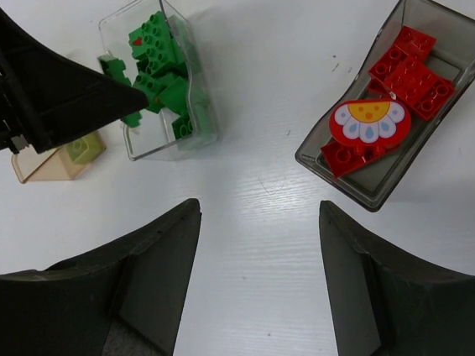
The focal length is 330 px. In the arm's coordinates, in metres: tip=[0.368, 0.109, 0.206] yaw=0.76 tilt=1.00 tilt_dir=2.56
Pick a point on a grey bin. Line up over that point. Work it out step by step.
Grey bin: at (465, 85)
Going straight down, the gripper lands at: (331, 201)
Error right in the image ≈ 0.112 m
Error up in the image ≈ 0.088 m
Image right, in the arm's axes = (cos(yaw), sin(yaw)) = (cos(0.76), sin(0.76)) = (0.725, 0.689)
Image up, in the arm's axes = (-sin(yaw), cos(yaw)) = (-0.689, 0.725)
Move = error right × image right + error up × image up = 0.112 × (0.725, 0.689) + 0.088 × (-0.689, 0.725) = (0.021, 0.141) m
Goal = tip + move = (0.368, 0.109) + (0.021, 0.141) = (0.389, 0.250) m
Length of the move = √(0.021² + 0.141²) = 0.143 m
Lined up already (within 0.02 m)? 0.143 ≥ 0.02, so no
